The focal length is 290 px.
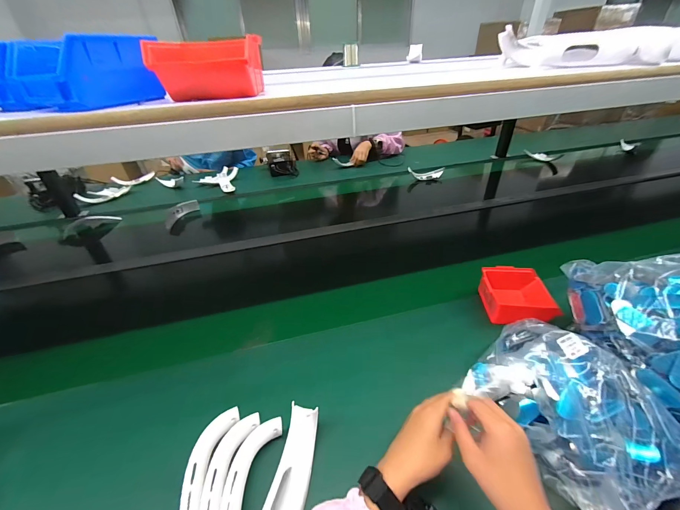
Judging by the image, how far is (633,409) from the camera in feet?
1.260

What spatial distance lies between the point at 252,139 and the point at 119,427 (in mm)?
1532

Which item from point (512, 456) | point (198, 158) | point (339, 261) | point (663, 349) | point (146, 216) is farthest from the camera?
point (339, 261)

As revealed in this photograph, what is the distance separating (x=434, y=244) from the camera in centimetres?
191.5

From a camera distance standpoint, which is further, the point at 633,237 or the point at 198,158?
the point at 198,158

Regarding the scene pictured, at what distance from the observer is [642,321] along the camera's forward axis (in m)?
0.433

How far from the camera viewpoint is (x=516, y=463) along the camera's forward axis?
289 millimetres

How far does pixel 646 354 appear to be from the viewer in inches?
16.85

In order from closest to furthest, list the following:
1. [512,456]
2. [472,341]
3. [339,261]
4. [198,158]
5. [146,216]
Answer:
1. [512,456]
2. [472,341]
3. [146,216]
4. [198,158]
5. [339,261]

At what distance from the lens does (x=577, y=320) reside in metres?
0.514

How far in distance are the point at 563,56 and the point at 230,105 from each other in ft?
1.896

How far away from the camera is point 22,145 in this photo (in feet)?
3.546

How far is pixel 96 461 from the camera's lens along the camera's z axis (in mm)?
413

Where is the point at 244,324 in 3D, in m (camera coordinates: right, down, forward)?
(-0.216, 0.158, 0.652)

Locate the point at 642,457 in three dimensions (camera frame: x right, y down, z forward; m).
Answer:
(0.375, 0.250, 0.356)

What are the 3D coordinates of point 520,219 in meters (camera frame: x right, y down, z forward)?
(1.029, -0.203, 1.643)

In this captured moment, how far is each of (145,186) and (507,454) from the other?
1.553 metres

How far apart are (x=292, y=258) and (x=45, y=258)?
1203 millimetres

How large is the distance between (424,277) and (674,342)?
42.8 centimetres

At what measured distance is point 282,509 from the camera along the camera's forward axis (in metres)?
0.370

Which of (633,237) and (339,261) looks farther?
(339,261)

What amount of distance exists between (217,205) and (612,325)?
1.571 metres

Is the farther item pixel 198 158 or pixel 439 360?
pixel 198 158
